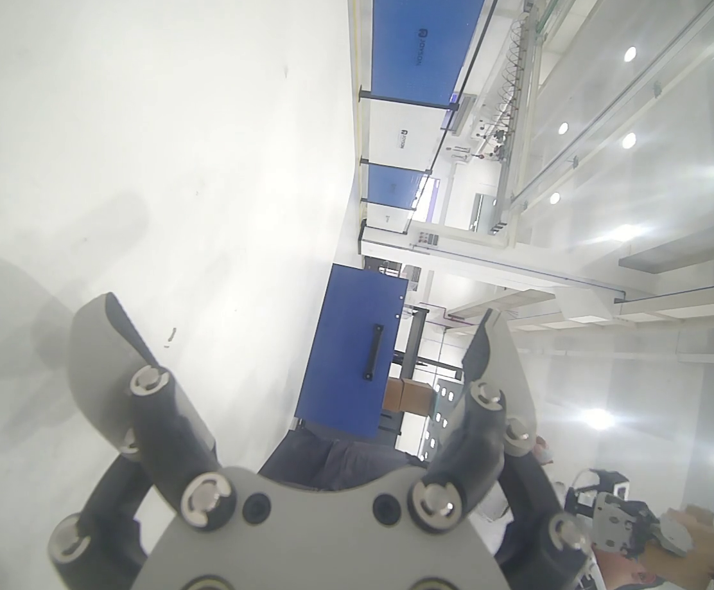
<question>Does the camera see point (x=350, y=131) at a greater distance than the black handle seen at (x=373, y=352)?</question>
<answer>no</answer>
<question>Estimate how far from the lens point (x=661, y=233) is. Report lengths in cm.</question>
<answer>453.3 centimetres</answer>
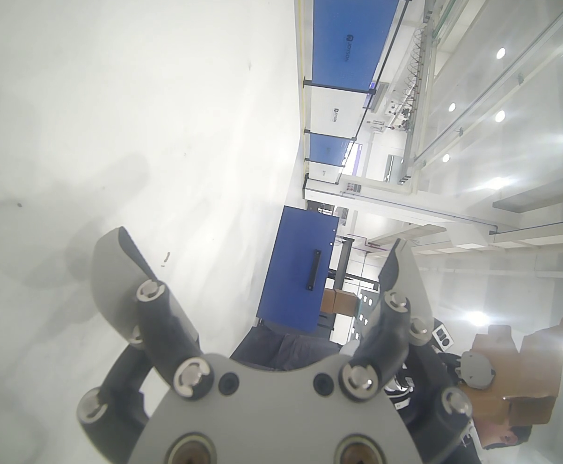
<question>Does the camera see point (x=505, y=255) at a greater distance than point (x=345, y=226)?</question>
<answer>no</answer>
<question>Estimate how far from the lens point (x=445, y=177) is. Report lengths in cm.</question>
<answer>574.4 centimetres</answer>
